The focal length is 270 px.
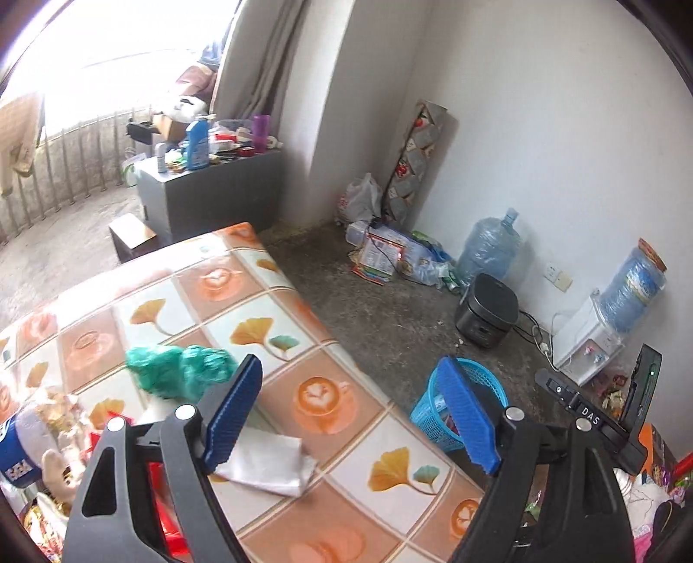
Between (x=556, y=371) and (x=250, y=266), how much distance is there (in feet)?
4.731

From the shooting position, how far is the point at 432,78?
1.033 meters

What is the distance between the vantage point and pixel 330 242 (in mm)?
1289

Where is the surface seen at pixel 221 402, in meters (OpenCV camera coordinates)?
(-0.041, 0.037, 0.075)

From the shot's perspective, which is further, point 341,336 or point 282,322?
point 341,336

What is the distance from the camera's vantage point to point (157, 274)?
29.6 cm

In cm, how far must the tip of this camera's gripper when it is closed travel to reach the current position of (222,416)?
7.1

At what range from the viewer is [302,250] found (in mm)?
1199

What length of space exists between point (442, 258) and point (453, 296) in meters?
0.224

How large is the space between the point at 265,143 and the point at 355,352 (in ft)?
2.972

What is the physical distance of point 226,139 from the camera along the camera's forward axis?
35.00 inches

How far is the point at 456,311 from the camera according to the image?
107.0 centimetres

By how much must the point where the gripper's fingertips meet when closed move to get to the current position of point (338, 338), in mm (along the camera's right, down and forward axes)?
(-27, 120, 755)

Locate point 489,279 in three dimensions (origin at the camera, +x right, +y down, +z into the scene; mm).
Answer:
(619, -53, 1039)

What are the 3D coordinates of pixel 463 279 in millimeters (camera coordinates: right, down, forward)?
(571, -58, 1221)

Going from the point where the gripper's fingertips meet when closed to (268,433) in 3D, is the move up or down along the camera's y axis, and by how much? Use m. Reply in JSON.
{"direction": "down", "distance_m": 0.089}

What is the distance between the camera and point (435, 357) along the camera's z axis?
920mm

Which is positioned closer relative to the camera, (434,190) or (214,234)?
(214,234)

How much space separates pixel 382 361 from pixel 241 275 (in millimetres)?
637

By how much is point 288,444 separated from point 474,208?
140.1 centimetres

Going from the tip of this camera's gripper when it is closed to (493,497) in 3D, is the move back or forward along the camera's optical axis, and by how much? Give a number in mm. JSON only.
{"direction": "back", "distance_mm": 90}

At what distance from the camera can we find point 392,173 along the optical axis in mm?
1331

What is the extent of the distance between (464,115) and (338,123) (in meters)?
0.658

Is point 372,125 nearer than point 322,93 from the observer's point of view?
No

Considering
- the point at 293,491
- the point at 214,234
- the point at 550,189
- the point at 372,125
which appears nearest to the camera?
the point at 293,491

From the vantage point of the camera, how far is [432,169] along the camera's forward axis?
130.6cm

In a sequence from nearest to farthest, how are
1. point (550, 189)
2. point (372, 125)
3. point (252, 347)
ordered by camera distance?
1. point (252, 347)
2. point (550, 189)
3. point (372, 125)
